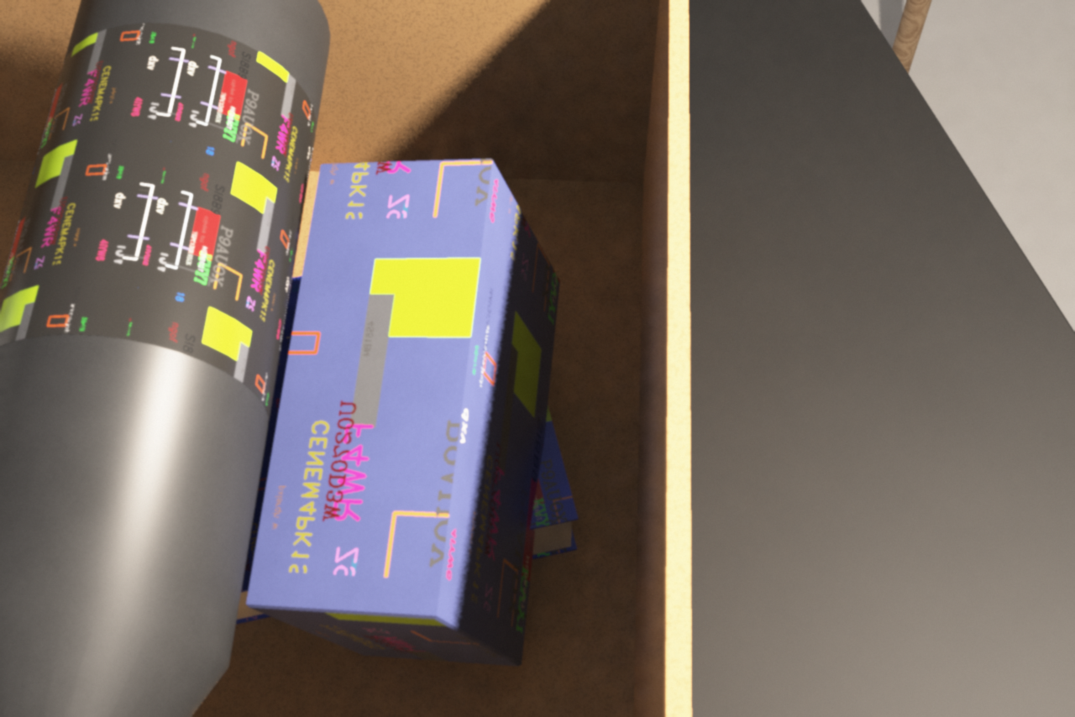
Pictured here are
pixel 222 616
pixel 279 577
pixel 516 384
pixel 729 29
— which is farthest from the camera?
pixel 729 29

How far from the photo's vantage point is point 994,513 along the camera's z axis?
0.527 meters

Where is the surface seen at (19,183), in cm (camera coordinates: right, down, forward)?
(-23.4, -7.9, 61.3)

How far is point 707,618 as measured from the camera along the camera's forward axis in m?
0.506

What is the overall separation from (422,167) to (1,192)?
0.260 meters

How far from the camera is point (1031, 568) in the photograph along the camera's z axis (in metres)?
0.515

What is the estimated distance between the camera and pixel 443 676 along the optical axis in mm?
492

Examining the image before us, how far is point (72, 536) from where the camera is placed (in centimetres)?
35.6

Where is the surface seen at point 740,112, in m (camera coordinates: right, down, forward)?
(0.095, -0.115, 0.633)

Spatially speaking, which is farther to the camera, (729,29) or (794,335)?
(729,29)

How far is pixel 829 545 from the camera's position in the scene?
52.1 cm

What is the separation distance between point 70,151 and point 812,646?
309mm

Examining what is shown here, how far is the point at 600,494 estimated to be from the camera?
20.85 inches

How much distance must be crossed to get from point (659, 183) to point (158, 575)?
0.205 metres

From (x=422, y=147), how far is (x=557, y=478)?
0.176 meters

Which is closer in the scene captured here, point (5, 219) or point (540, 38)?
point (540, 38)

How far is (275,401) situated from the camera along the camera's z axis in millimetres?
519
